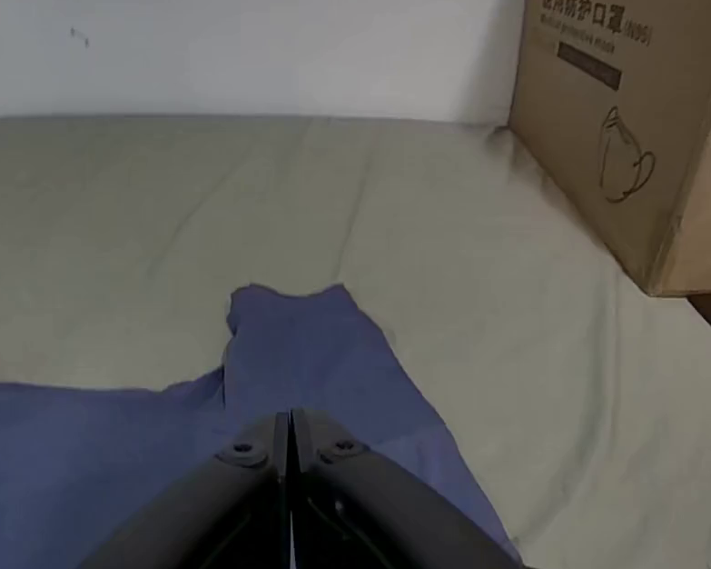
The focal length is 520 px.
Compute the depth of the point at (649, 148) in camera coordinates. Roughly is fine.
57 cm
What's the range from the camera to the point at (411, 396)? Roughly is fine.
43 cm
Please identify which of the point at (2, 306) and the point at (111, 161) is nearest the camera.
the point at (2, 306)
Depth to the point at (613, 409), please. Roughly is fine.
44 cm
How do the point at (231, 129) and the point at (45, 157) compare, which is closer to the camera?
the point at (45, 157)
